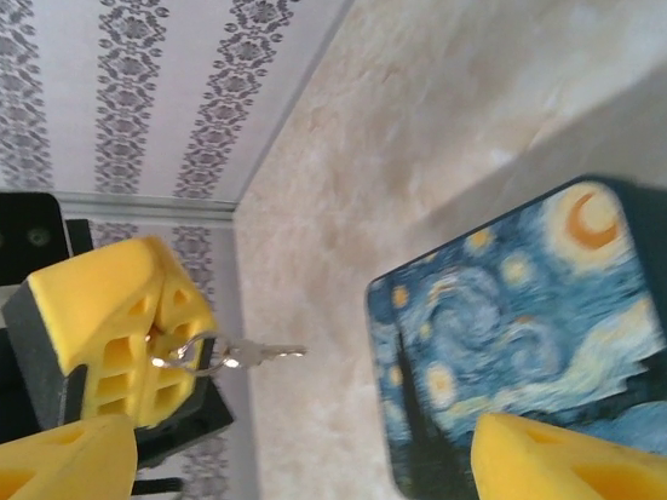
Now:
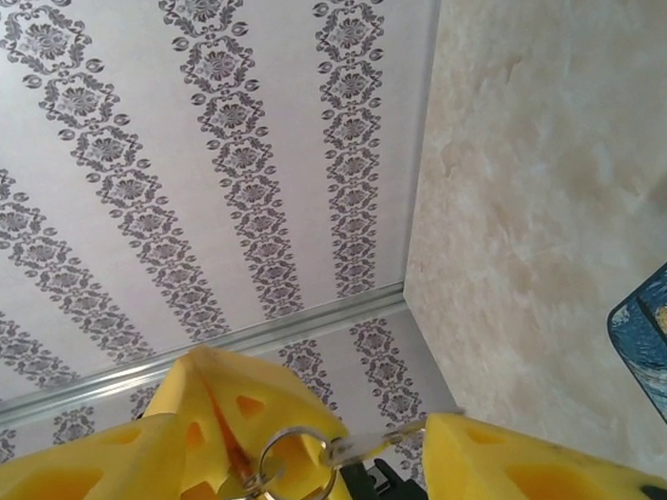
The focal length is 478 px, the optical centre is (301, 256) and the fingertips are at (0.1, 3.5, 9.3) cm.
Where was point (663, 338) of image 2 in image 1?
[391, 306]
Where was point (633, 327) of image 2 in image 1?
[380, 293]
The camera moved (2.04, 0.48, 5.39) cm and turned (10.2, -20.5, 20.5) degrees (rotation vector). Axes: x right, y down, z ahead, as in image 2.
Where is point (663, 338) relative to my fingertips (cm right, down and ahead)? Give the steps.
Match in image 1: (391, 306)
Lens distortion: small, but there's too little parallax to triangulate reliably
Estimated depth ≈ 18.2 cm
Right of the camera ≈ 14.0 cm
Down from the camera ≈ 3.1 cm
Offset = (right, down, depth) - fingertips = (14.0, 3.1, 18.2) - (0.1, 3.5, 9.3) = (13.9, -0.4, 8.9) cm
If I closed now, would that point be between the fingertips? no
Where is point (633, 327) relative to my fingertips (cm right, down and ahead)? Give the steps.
Match in image 1: (380, 293)
Lens distortion: small, but there's too little parallax to triangulate reliably
Estimated depth ≈ 19.6 cm
Right of the camera ≈ 13.8 cm
Down from the camera ≈ 2.9 cm
Offset = (right, down, depth) - fingertips = (13.8, 2.9, 19.6) - (0.1, 3.5, 9.3) = (13.7, -0.6, 10.3) cm
If I closed now, would that point be between the fingertips? no
